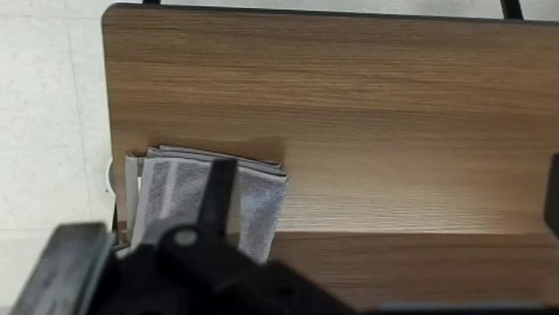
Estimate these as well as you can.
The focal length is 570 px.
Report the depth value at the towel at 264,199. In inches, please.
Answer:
26.2 in
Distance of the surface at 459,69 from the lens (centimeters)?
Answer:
60.7 cm
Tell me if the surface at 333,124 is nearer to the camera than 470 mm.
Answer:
Nope
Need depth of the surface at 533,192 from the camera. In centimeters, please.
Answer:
69.5 cm
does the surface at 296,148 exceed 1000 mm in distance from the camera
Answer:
Nope
